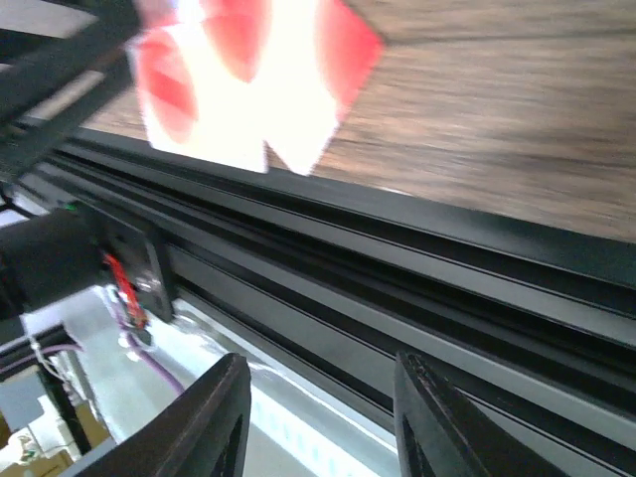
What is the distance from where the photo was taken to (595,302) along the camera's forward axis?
98 mm

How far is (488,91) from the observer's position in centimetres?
9.0

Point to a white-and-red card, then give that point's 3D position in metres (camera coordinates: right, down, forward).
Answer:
(248,79), at (-0.024, -0.057, 0.139)

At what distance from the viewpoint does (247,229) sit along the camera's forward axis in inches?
7.31

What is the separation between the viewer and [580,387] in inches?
3.99

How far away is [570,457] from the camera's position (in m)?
0.11

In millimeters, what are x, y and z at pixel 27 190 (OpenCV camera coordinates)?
(-283, -47, 377)

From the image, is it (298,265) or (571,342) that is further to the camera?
(298,265)

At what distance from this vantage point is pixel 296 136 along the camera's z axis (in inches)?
5.27

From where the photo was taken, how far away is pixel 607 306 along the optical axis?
0.315 feet

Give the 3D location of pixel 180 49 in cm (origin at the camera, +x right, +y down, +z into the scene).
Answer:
(-5.6, -7.8, 15.8)

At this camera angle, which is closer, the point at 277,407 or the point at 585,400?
the point at 585,400

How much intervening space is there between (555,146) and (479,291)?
0.05 metres

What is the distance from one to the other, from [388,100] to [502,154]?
34mm

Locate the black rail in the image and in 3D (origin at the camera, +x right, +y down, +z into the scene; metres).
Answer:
[398, 269], at (0.030, 0.011, 0.139)

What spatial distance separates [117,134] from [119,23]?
0.11 metres

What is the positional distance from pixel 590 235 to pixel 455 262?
0.124 ft

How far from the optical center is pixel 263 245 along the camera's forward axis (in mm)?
177

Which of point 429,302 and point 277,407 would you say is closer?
point 429,302
